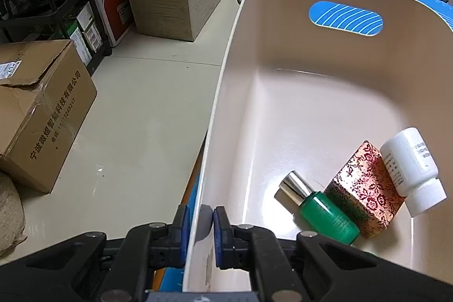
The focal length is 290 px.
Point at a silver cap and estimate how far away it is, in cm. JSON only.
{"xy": [296, 189], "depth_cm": 22.5}
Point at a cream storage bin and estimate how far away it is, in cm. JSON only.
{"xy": [302, 92], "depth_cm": 29.9}
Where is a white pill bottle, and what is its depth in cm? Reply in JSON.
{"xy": [409, 162], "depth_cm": 17.2}
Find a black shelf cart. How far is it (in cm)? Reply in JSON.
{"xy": [55, 16], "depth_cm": 71.2}
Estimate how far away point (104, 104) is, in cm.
91.0
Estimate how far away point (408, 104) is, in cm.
26.5
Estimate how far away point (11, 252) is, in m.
0.67
